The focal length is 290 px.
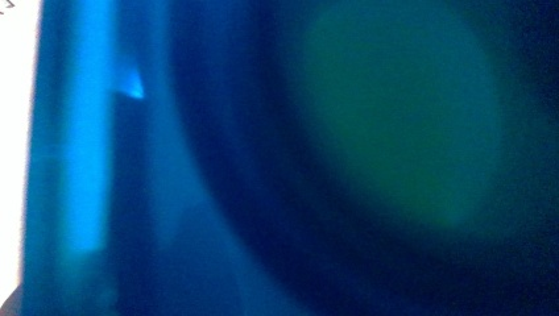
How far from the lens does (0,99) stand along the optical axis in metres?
0.260
